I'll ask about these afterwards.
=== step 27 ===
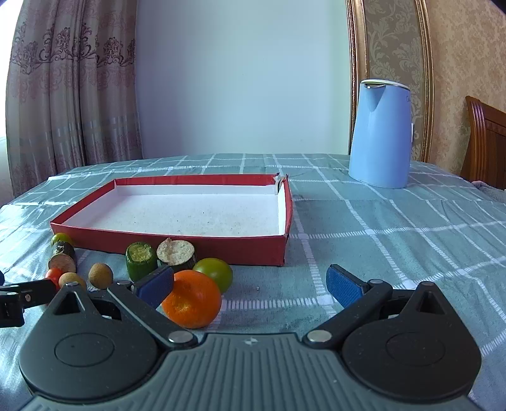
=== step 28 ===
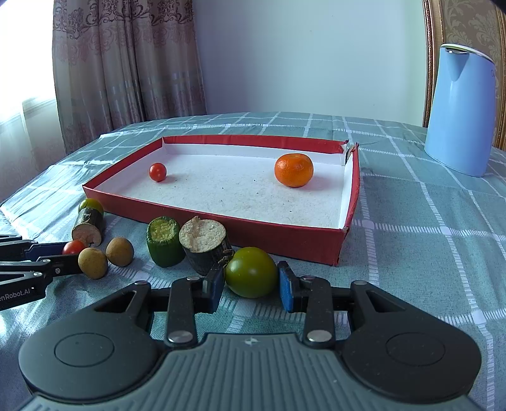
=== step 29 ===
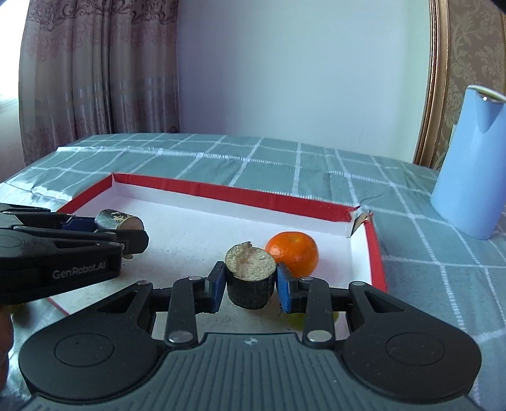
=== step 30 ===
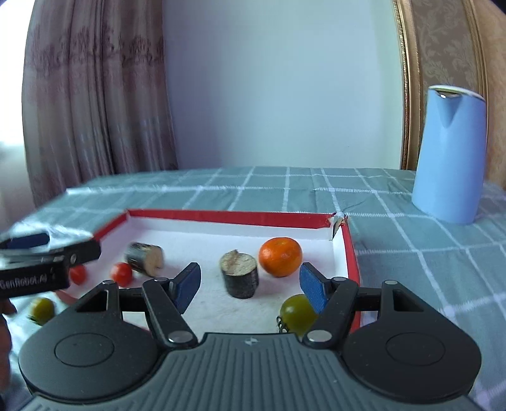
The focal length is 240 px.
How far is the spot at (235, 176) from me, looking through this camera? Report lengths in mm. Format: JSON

{"result_mm": 561}

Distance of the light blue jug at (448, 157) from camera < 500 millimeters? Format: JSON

{"result": true}

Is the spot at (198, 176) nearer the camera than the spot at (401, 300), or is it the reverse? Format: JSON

{"result": "spot at (401, 300)"}

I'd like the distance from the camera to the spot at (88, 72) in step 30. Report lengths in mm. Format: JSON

{"result_mm": 702}

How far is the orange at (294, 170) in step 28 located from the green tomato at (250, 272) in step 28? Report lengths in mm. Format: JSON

{"result_mm": 159}

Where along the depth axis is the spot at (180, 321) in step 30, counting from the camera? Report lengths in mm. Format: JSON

{"result_mm": 63}

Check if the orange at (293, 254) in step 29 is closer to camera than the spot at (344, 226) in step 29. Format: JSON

{"result": true}

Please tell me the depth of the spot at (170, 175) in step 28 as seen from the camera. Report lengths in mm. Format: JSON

{"result_mm": 323}

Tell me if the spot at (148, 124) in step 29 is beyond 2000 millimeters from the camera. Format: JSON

{"result": false}

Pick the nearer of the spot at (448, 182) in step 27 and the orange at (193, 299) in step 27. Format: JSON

{"result": "orange at (193, 299) in step 27"}

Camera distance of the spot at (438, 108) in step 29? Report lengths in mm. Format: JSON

{"result_mm": 575}

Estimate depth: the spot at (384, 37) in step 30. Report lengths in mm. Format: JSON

{"result_mm": 660}

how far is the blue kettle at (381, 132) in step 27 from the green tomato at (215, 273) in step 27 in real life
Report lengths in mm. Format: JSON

{"result_mm": 427}

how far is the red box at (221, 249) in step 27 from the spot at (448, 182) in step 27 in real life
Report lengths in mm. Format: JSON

{"result_mm": 647}

